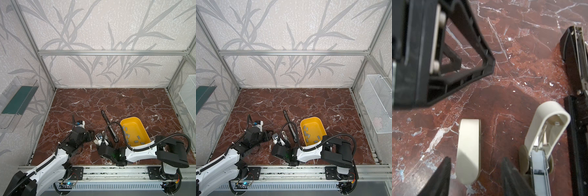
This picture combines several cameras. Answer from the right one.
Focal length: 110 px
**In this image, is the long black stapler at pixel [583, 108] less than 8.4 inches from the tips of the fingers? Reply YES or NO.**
YES.

